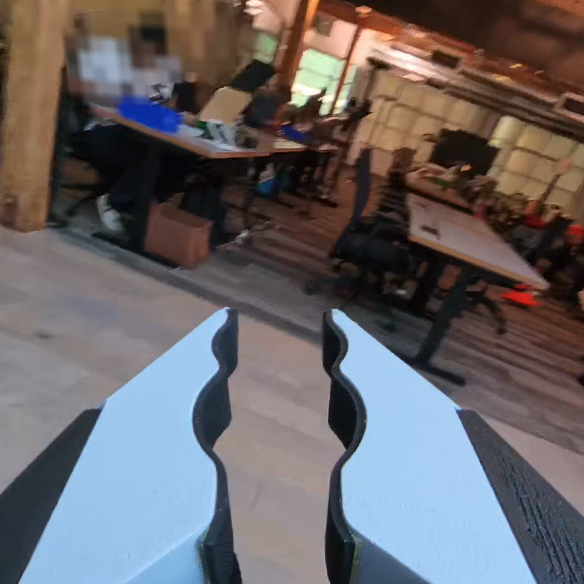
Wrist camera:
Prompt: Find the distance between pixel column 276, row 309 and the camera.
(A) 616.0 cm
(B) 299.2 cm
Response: (B)

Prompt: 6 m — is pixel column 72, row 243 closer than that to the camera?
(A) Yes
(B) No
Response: (A)

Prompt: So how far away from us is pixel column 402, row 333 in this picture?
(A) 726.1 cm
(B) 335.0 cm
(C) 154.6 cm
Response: (B)

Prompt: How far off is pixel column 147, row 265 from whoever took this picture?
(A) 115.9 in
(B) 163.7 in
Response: (A)

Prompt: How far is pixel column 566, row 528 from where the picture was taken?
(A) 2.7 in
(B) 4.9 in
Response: (A)

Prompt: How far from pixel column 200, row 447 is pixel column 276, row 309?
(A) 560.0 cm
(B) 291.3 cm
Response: (B)

